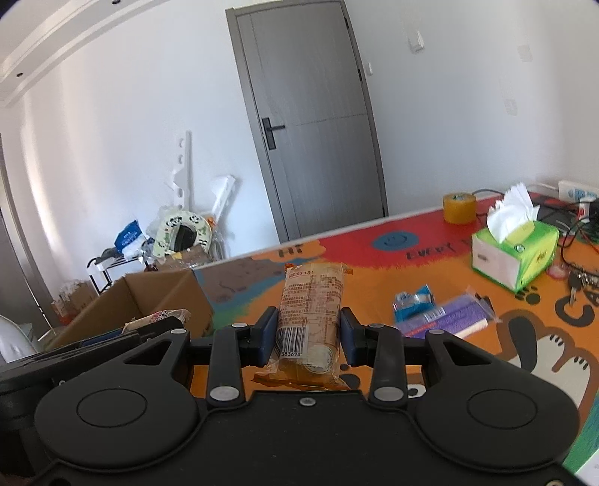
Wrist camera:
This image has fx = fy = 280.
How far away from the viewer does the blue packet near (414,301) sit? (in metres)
0.310 m

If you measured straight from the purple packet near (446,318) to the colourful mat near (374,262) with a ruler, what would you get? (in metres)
0.217 m

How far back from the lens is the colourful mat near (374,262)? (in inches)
18.6 in

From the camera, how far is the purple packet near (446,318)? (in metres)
0.262 m

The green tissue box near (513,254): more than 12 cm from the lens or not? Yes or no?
Yes

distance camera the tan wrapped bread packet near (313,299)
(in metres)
0.138 m

